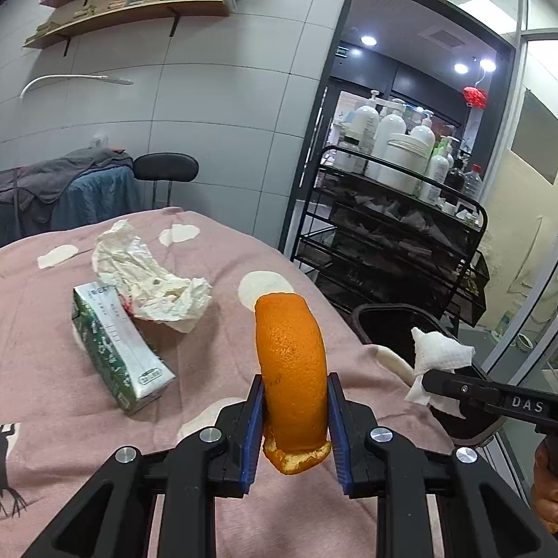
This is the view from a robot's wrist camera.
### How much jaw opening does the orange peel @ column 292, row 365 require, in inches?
About 1.0 inches.

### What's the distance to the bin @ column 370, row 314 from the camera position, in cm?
48.9 centimeters or so.

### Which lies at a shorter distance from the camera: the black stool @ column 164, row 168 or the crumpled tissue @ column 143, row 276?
The crumpled tissue is the nearer one.

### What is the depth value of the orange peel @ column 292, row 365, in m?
Depth: 0.108 meters.

